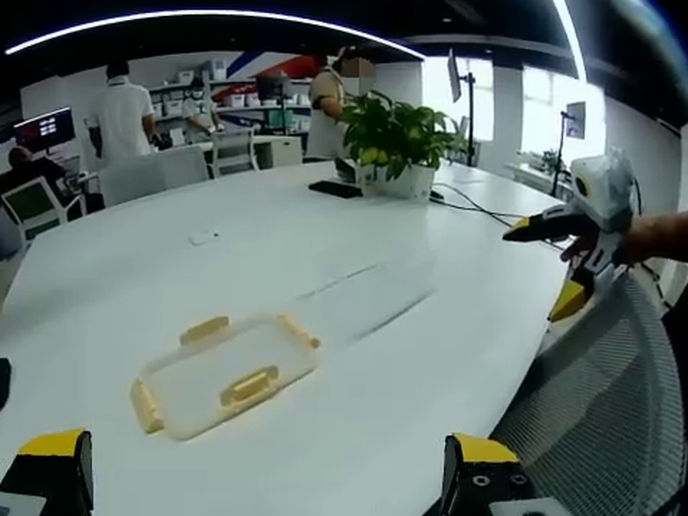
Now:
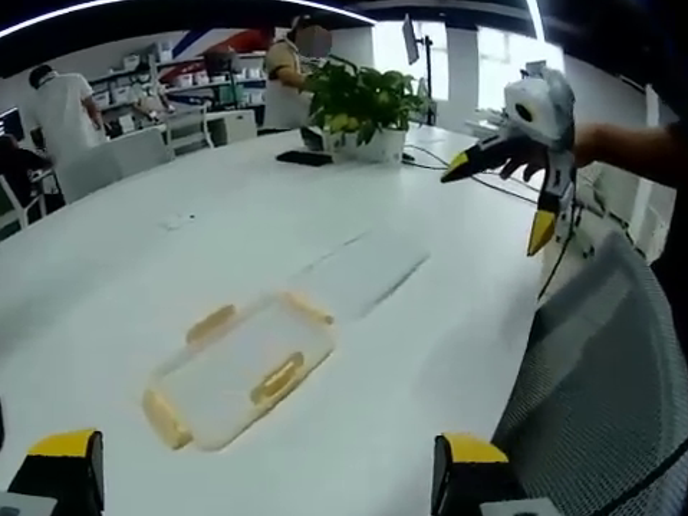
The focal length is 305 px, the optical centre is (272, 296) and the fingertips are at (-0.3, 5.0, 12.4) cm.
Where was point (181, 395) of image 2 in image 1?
[164, 389]
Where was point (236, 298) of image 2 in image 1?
[232, 313]
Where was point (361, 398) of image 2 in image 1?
[327, 418]
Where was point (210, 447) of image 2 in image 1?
[178, 437]
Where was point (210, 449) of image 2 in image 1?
[178, 438]
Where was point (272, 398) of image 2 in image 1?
[241, 403]
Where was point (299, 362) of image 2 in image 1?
[273, 375]
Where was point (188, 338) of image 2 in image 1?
[182, 340]
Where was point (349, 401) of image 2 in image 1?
[315, 418]
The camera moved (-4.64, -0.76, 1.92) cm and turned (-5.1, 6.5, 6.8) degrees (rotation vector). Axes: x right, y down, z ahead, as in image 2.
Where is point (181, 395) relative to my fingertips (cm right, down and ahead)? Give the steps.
Match in image 1: (164, 389)
Lens distortion: small
Corrected for the turn = (164, 389) rotated by (5.1, -6.5, -6.8) degrees = (137, 378)
Shift in x = 137 - 181 = -44 px
Pixels from centre = 137 - 272 = -135 px
Depth = (focal length * move right - pixels from centre * move ahead) / shift = (305 * (-4.64) - (-135) * 1.92) / (-44) = (-1415.2 - (-259.2)) / (-44) = -1156 / (-44) = 26.3 cm
Right of the camera: about -8.4 cm
Down from the camera: about 9.2 cm
Offset = (right, down, depth) - fingertips = (-8.4, 9.2, 26.3) - (-0.3, 5.0, 12.4) = (-8.1, 4.2, 13.9) cm
If I closed now, would that point be between the fingertips? no
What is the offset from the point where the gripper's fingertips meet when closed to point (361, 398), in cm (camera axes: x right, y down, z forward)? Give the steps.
Match in image 1: (327, 418)
Lens distortion: small
Corrected for the turn = (327, 418) rotated by (5.1, -6.5, -6.8) degrees = (303, 381)
Shift in x = 303 - 361 = -58 px
Pixels from centre = 303 - 272 = 31 px
Depth = (focal length * move right - pixels from centre * move ahead) / shift = (305 * (-4.64) - 31 * 1.92) / (-58) = (-1415.2 - 59.52) / (-58) = -1474.72 / (-58) = 25.4 cm
Right of the camera: about 8.0 cm
Down from the camera: about 9.2 cm
Offset = (right, down, depth) - fingertips = (8.0, 9.2, 25.4) - (-0.3, 5.0, 12.4) = (8.3, 4.2, 13.0) cm
If I closed now, would that point be between the fingertips? no
